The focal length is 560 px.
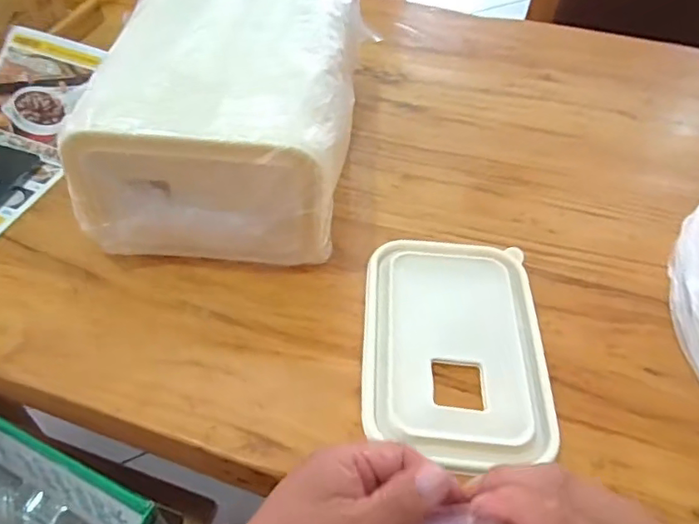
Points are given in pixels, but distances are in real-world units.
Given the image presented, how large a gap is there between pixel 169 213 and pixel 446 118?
35.0 centimetres

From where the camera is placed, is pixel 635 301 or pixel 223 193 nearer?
pixel 223 193

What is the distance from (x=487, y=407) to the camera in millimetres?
406

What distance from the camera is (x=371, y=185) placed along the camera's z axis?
0.557 m

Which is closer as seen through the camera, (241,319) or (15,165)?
(241,319)

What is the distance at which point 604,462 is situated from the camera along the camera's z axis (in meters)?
0.394

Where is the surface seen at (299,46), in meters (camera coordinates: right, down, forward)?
(-0.043, -0.181, 0.462)

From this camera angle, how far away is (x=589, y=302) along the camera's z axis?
486mm

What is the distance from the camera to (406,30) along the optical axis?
2.484 feet

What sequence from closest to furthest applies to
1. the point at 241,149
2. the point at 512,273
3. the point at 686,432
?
the point at 241,149, the point at 686,432, the point at 512,273

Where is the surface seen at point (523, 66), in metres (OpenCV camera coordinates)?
(0.214, -0.244, 0.715)

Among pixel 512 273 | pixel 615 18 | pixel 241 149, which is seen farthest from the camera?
pixel 615 18

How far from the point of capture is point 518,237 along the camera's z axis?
1.720 feet

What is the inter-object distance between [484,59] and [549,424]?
49.6 centimetres

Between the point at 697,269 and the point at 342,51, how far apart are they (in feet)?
1.123

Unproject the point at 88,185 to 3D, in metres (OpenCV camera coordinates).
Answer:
(-0.201, -0.059, 0.412)

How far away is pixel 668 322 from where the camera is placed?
0.476 m

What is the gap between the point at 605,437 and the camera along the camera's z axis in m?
0.408

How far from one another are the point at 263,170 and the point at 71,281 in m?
0.207

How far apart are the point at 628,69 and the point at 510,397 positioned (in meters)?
0.519

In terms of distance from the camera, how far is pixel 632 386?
43.5 cm

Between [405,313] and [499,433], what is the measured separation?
0.112m
